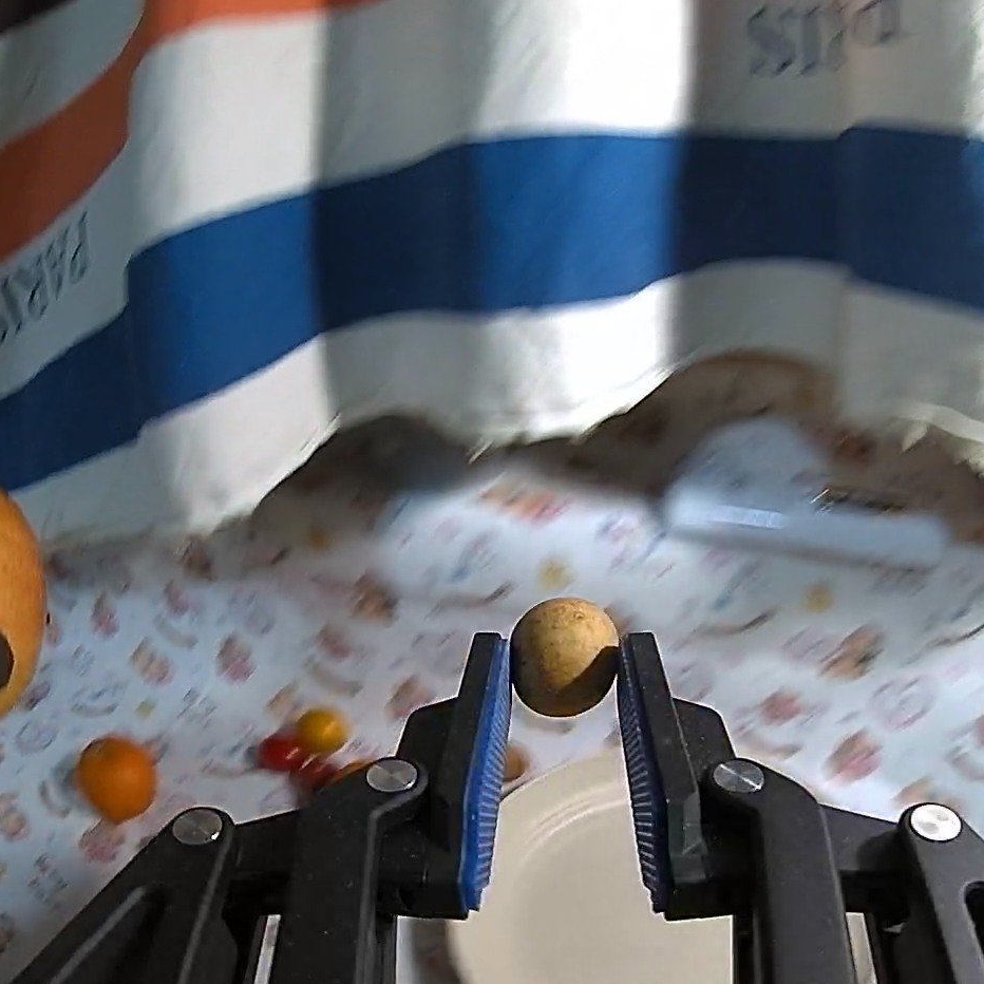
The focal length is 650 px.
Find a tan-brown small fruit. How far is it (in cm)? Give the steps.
Position in the image: (565, 641)
Edge pixels: (564, 598), (564, 716)
Apparent size = 716 - 598 = 118 px
Real size ≈ 2.3 cm
Depth = focal length · real size / apparent size = 650 · 2.3 / 118 = 12.7 cm
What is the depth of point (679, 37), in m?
0.214
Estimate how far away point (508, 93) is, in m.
0.192
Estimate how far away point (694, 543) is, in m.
0.303
